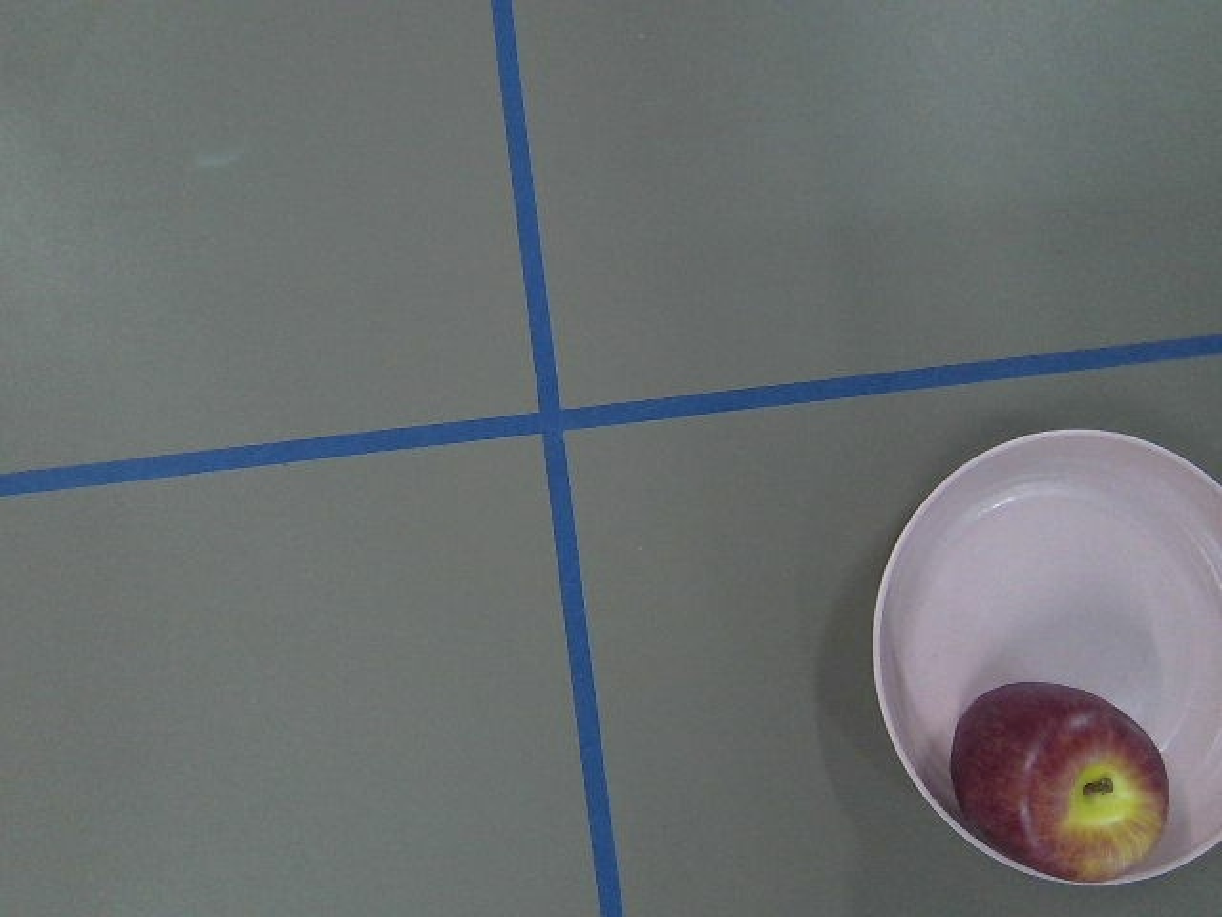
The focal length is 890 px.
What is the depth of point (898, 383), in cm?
43.0
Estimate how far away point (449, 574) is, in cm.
40.6
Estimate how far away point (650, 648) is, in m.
0.41
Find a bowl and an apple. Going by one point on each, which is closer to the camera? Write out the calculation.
Bowl: at (1058, 562), depth ≈ 42.0 cm
Apple: at (1058, 778), depth ≈ 34.3 cm
Compare the depths: 34.3 < 42.0
Closer to the camera: apple
